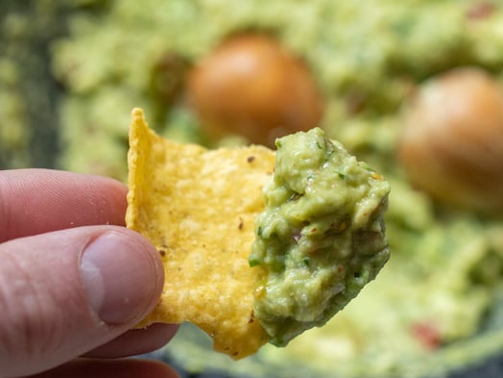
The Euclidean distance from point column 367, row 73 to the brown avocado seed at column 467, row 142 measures three centimetres.
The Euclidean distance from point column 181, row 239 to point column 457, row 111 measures fourteen centimetres.
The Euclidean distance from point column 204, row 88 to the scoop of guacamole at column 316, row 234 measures fifteen centimetres.
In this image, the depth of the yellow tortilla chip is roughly twenty-two centimetres.
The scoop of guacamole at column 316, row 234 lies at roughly twenty-one centimetres from the camera.
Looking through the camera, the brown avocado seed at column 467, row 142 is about thirty-four centimetres away.
